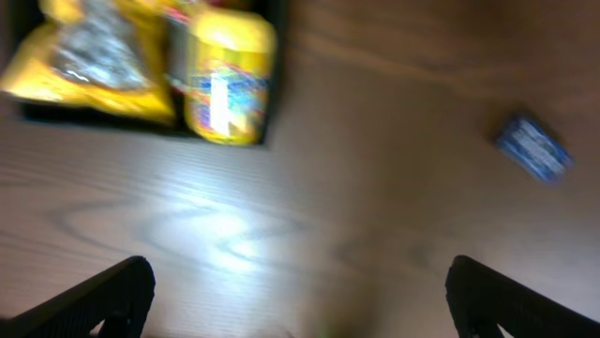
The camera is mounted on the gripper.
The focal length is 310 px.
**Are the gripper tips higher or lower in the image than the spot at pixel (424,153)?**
lower

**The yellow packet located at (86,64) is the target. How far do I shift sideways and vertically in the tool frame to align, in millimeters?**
160 to the left, 48 up

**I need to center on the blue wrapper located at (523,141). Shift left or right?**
right

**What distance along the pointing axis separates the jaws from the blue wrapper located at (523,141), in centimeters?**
23.0

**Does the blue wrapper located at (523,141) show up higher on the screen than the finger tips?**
yes

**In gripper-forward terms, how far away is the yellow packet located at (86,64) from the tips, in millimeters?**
167

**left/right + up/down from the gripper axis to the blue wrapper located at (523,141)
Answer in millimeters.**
236 to the right, 35 down

